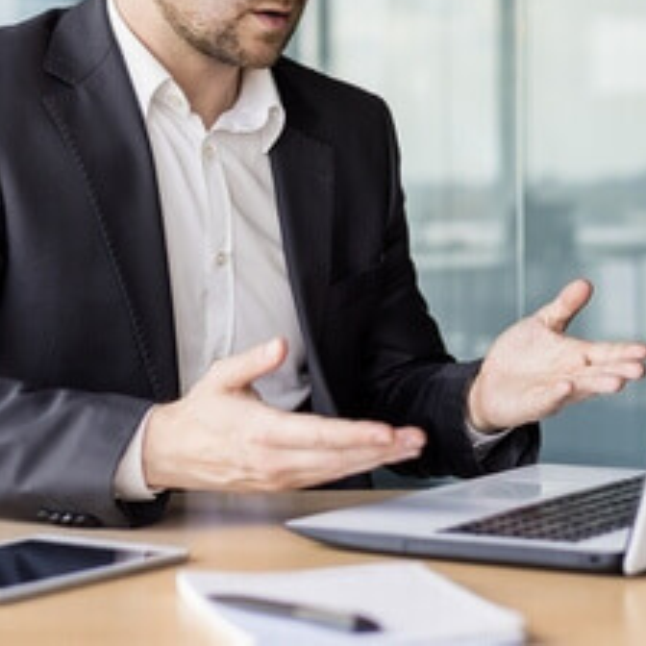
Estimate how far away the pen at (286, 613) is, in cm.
125.3
